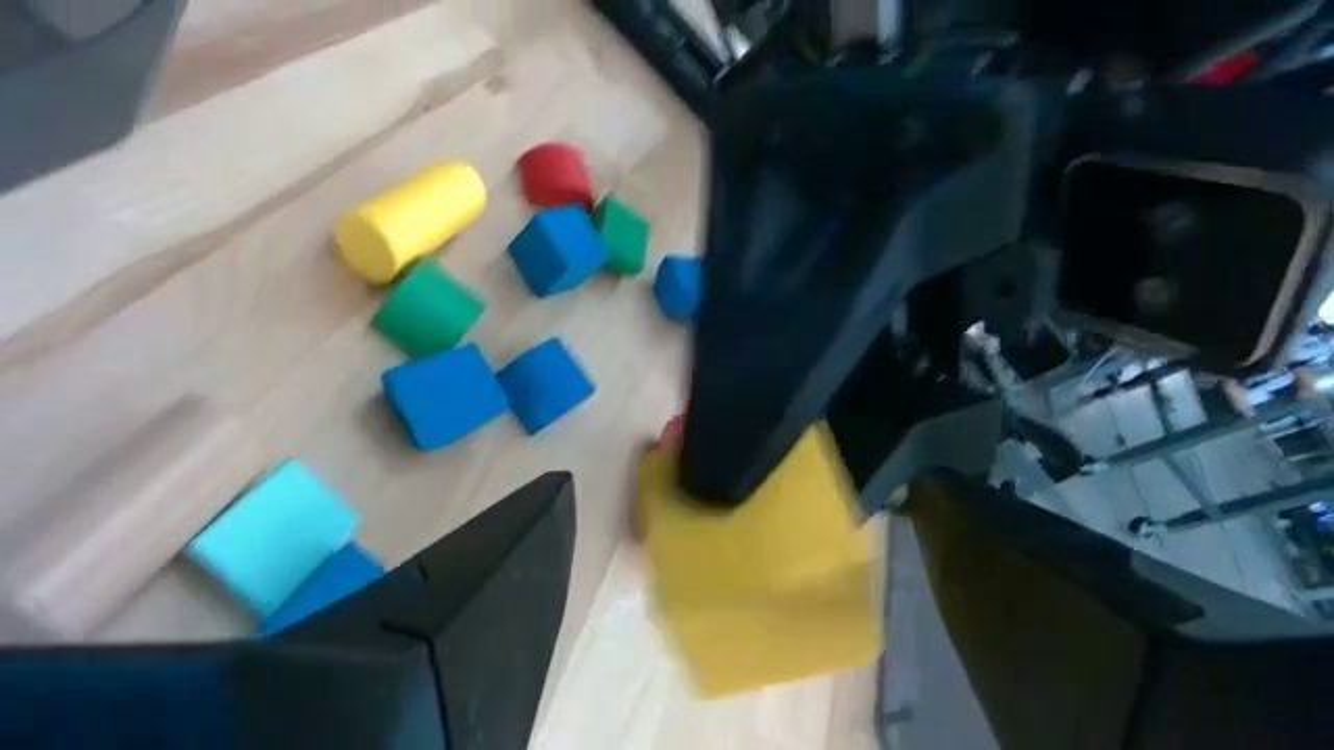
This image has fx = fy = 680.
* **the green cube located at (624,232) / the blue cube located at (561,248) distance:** 2.2 in.
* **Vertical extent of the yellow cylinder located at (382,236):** 1.1 in.
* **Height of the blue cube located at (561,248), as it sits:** 1.2 in.
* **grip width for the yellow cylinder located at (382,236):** 1.0 in.
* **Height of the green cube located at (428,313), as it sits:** 0.8 in.
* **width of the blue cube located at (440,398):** 1.5 in.
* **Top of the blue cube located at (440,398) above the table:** 0.9 in.
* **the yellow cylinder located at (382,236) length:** 2.7 in.
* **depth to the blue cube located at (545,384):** 11.0 in.
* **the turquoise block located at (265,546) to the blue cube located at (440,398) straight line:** 2.9 in.
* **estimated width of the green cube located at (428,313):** 1.2 in.
